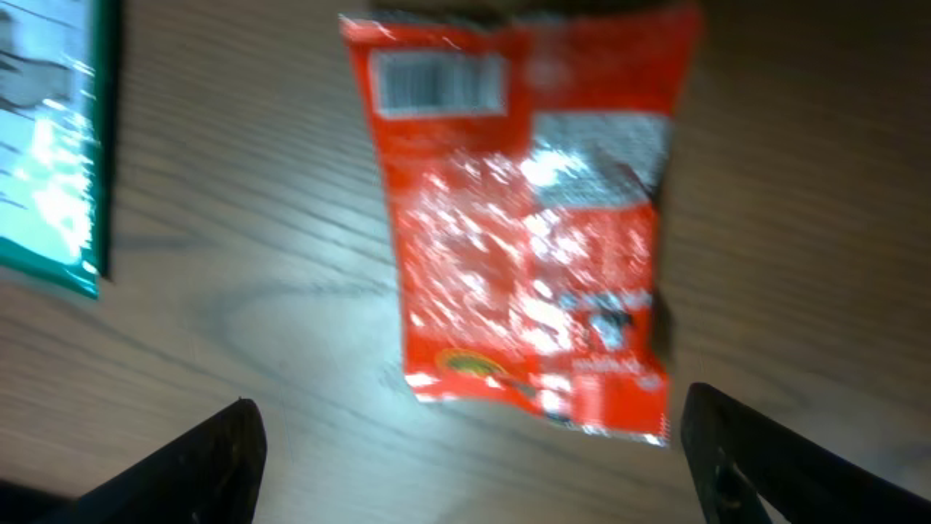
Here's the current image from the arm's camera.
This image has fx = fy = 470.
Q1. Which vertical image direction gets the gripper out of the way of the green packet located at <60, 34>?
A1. Down

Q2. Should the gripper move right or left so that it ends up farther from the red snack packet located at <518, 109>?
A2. Left

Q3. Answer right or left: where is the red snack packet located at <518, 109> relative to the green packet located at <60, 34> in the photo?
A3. Right

